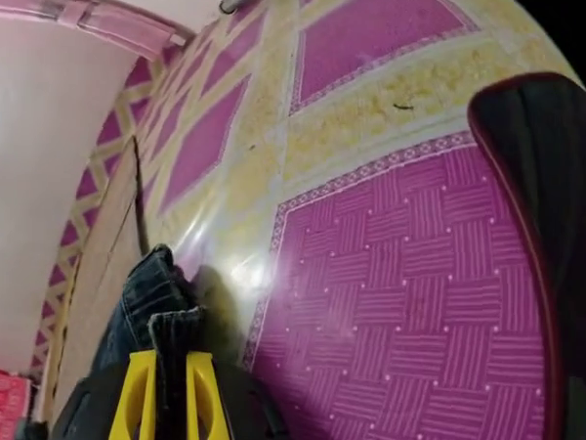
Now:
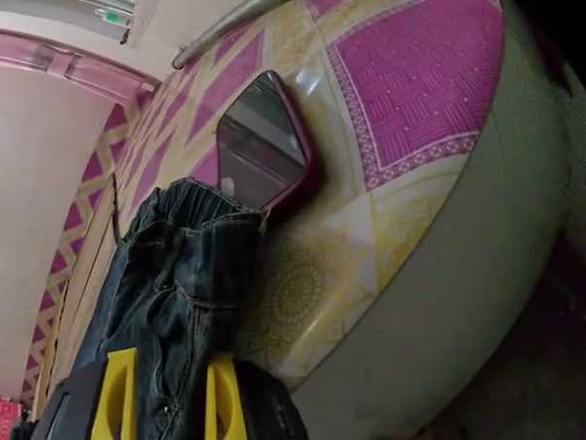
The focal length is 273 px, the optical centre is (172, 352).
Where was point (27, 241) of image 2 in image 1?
[35, 210]
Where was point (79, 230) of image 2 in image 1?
[93, 199]
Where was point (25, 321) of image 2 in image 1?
[34, 295]
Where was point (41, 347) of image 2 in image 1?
[50, 323]
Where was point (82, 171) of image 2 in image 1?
[97, 133]
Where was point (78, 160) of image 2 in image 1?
[92, 121]
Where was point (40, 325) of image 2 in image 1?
[49, 300]
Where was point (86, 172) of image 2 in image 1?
[102, 134]
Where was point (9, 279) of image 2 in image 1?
[15, 251]
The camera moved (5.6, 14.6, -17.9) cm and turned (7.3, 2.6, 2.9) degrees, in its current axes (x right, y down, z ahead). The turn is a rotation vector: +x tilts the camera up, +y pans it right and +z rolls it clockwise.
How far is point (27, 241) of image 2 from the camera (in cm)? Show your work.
In image 1: (35, 210)
Lens distortion: too large to triangulate
Depth ≈ 194.2 cm
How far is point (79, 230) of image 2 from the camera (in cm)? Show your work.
In image 1: (93, 199)
Lens distortion: too large to triangulate
Depth ≈ 195.3 cm
